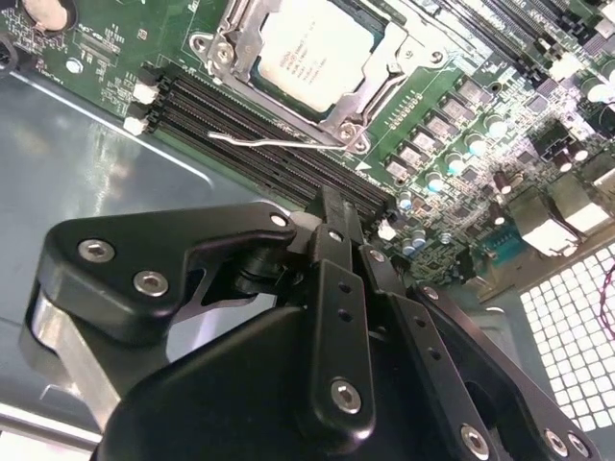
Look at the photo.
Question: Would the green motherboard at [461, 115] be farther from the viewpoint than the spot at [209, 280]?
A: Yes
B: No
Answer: A

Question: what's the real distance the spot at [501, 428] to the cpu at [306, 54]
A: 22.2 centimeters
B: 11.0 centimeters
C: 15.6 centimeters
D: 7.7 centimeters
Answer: C

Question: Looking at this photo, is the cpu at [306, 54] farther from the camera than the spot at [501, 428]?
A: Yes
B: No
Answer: A

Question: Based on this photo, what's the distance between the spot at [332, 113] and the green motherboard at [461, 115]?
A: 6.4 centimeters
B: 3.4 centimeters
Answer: A

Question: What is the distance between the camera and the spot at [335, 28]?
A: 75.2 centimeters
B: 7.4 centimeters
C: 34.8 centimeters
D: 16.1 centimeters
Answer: D

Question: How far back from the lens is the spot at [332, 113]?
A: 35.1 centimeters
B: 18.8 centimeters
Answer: B

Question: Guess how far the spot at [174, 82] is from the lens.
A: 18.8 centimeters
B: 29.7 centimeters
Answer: A

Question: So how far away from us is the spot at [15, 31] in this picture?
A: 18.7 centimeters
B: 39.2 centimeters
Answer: A

